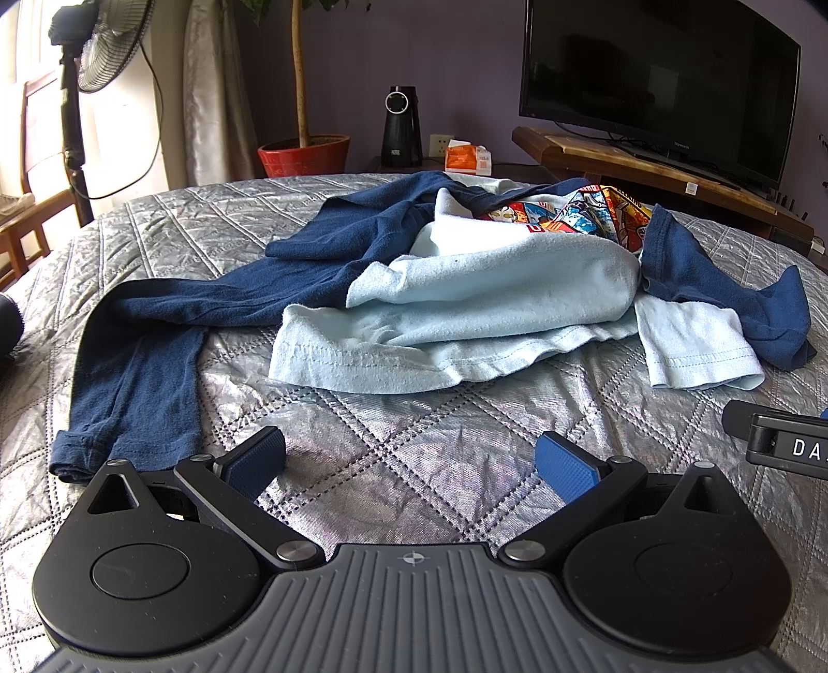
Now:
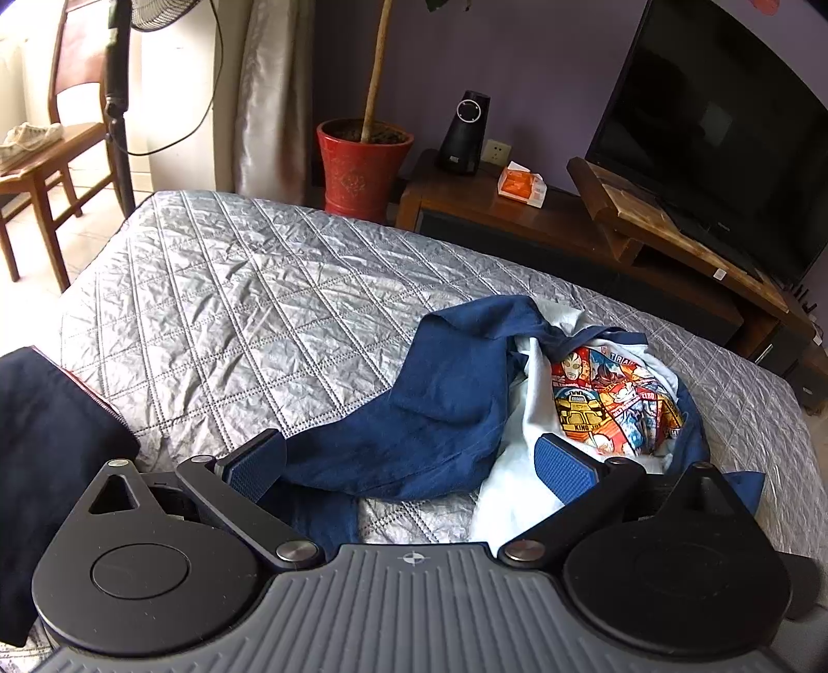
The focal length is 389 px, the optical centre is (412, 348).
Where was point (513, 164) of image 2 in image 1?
[452, 142]
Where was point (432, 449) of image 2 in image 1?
[309, 282]
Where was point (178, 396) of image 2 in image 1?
[76, 302]
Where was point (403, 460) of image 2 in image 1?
[271, 294]
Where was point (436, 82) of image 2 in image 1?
[366, 90]
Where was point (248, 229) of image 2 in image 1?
[173, 201]
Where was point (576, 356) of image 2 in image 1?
[506, 208]
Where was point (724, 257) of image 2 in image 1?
[691, 172]
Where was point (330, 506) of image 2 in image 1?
[174, 342]
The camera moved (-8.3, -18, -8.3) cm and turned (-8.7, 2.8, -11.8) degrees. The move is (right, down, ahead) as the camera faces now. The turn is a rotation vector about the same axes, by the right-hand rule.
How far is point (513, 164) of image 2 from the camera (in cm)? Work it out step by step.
Match in image 1: (452, 142)
Lens distortion: too large to triangulate
Depth ≈ 98.5 cm
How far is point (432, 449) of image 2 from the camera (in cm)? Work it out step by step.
Match in image 1: (309, 282)
Lens distortion: small
Without the rotation = (309, 282) rotated by (8.7, -2.8, 11.8) degrees = (307, 195)
Disparity in y = 195 - 449 = -254 px
Pixels from centre = 195 - 348 = -153 px
Depth = (focal length * move down - pixels from centre * move ahead) / disparity = (389 * (-18) - (-153) * (-8.3)) / (-254) = (-7002 - 1269.9) / (-254) = -8271.9 / (-254) = 32.6 cm
